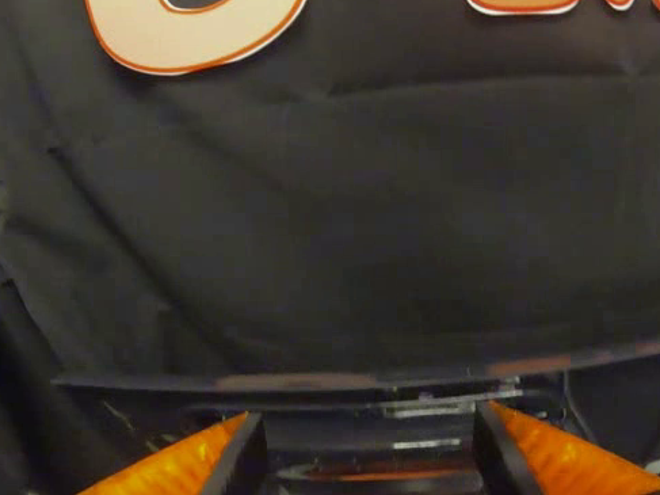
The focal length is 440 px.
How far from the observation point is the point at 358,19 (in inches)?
15.19

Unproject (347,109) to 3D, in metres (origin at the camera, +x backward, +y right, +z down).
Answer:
(-0.448, 0.017, -0.167)

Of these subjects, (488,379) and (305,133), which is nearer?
(488,379)

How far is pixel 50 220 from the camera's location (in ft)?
1.88

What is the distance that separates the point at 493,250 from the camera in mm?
522

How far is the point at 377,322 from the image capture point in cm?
61.5

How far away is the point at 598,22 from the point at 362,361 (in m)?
0.62

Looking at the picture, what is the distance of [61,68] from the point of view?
464 millimetres

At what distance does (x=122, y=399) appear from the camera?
21.4cm

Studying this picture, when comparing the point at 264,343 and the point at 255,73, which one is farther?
the point at 264,343

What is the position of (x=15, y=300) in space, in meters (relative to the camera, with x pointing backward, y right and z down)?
(-0.550, -0.483, 0.093)

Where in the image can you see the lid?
(380, 373)

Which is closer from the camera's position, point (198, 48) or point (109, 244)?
point (198, 48)

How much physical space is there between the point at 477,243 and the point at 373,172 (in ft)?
0.53

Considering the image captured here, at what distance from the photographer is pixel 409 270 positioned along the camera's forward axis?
1.825ft

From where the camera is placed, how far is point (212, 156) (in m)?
0.51

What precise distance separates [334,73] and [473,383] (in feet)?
1.23

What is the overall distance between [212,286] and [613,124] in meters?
0.58
